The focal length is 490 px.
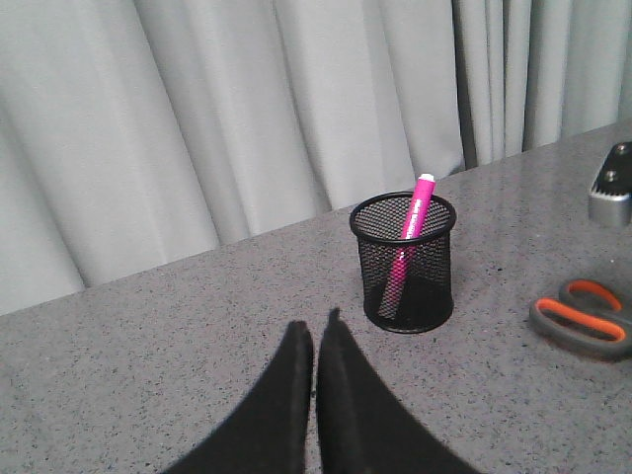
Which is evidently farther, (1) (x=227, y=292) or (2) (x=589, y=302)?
(1) (x=227, y=292)

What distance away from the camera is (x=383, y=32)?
1.886 feet

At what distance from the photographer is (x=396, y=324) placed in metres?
0.42

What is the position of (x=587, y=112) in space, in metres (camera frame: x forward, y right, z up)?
(0.767, 0.422, 0.164)

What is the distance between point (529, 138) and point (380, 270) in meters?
0.47

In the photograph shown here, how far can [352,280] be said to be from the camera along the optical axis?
50.1cm

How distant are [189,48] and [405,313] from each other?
352 mm

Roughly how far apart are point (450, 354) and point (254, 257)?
0.26 metres

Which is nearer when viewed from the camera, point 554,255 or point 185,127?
point 554,255

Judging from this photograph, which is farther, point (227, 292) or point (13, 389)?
point (227, 292)

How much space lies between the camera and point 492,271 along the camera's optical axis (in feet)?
1.58

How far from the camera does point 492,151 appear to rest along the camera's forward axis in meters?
0.71

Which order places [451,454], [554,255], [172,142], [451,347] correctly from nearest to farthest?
[451,454] → [451,347] → [554,255] → [172,142]

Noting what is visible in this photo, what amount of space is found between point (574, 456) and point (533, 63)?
1.846ft

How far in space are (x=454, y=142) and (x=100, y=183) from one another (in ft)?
1.57

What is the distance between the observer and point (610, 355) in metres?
0.37

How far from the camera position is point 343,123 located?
59.8 cm

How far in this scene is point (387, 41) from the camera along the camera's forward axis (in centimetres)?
61.2

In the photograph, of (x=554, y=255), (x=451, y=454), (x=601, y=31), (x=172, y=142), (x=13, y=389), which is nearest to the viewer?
(x=451, y=454)

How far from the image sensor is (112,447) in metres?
0.36

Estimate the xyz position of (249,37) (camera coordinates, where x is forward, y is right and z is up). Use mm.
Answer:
(522, -72, 193)

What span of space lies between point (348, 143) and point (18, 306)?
41.9 centimetres

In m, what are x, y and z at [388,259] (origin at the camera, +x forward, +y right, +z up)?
(0.387, 0.057, -0.033)
